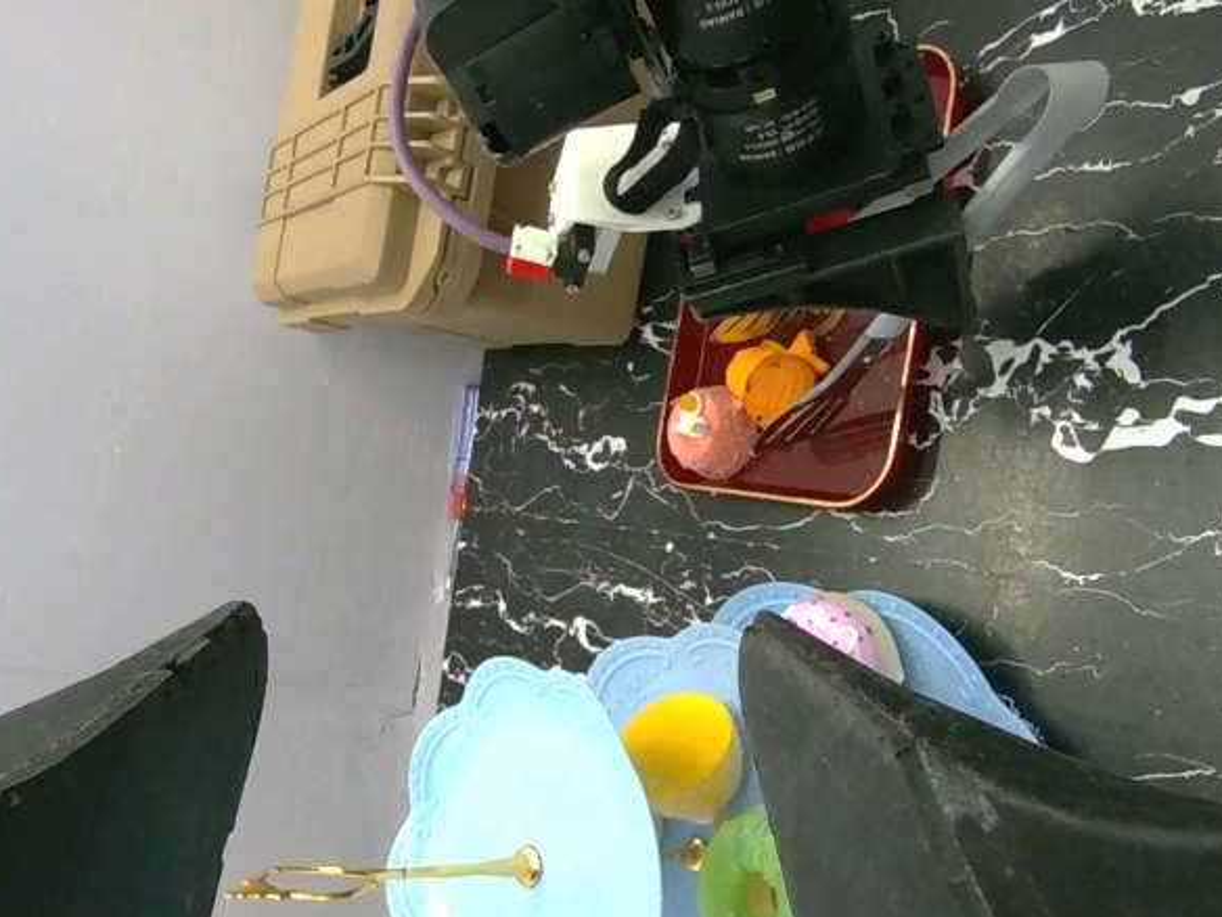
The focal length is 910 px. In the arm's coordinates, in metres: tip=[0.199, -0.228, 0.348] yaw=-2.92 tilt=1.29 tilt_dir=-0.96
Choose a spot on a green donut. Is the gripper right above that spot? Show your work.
Green donut: pixel (752, 901)
Going straight down, the gripper lands at: (1198, 673)
Error right in the image ≈ -0.120 m
Error up in the image ≈ -0.086 m
Image right, in the arm's axes = (cos(yaw), sin(yaw)) = (cos(-2.92), sin(-2.92)) = (-0.976, -0.220)
Image up, in the arm's axes = (-sin(yaw), cos(yaw)) = (0.220, -0.976)
Move = error right * image right + error up * image up = -0.120 * (-0.976, -0.220) + (-0.086) * (0.220, -0.976) = (0.098, 0.110) m
New position = tip + move = (0.199, -0.228) + (0.098, 0.110) = (0.297, -0.118) m
Length of the move = sqrt(0.098^2 + 0.110^2) = 0.147 m
Lined up (within 0.02 m)? 0.147 >= 0.02, so no
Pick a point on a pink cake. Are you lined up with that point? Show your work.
Pink cake: pixel (710, 430)
Going straight down, the gripper lands at: (1198, 673)
Error right in the image ≈ -0.212 m
Error up in the image ≈ 0.147 m
Image right, in the arm's axes = (cos(yaw), sin(yaw)) = (cos(-2.92), sin(-2.92)) = (-0.976, -0.220)
Image up, in the arm's axes = (-sin(yaw), cos(yaw)) = (0.220, -0.976)
Move = error right * image right + error up * image up = -0.212 * (-0.976, -0.220) + 0.147 * (0.220, -0.976) = (0.239, -0.097) m
New position = tip + move = (0.199, -0.228) + (0.239, -0.097) = (0.438, -0.325) m
Length of the move = sqrt(0.239^2 + (-0.097)^2) = 0.258 m
Lined up (within 0.02 m)? 0.258 >= 0.02, so no
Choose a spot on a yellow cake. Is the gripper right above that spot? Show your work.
Yellow cake: pixel (683, 750)
Going straight down, the gripper lands at: (1198, 673)
Error right in the image ≈ -0.144 m
Error up in the image ≈ -0.029 m
Image right, in the arm's axes = (cos(yaw), sin(yaw)) = (cos(-2.92), sin(-2.92)) = (-0.976, -0.220)
Image up, in the arm's axes = (-sin(yaw), cos(yaw)) = (0.220, -0.976)
Move = error right * image right + error up * image up = -0.144 * (-0.976, -0.220) + (-0.029) * (0.220, -0.976) = (0.134, 0.060) m
New position = tip + move = (0.199, -0.228) + (0.134, 0.060) = (0.333, -0.168) m
Length of the move = sqrt(0.134^2 + 0.060^2) = 0.147 m
Lined up (within 0.02 m)? 0.147 >= 0.02, so no
